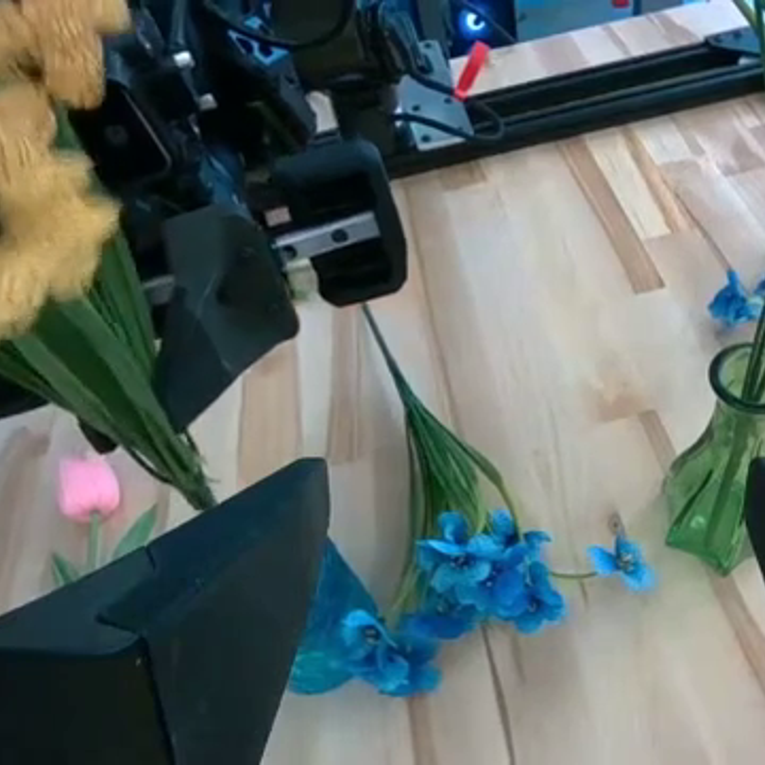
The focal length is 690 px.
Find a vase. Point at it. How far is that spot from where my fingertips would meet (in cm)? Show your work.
Where the fingertips would meet: at (554, 493), depth ≈ 10.9 cm
Vase: at (319, 672), depth ≈ 33.3 cm
Forward = object depth − fingertip depth = 33.3 − 10.9 = 22.4 cm
Right of the fingertips ≈ -9.2 cm
Down from the fingertips ≈ 12.6 cm
Straight-line distance = √(forward² + right² + down²) = √(22.4² + (-9.2)² + 12.6²) = 27.3 cm
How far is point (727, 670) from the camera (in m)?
0.328
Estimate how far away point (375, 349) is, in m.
0.485
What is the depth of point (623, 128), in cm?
61.1
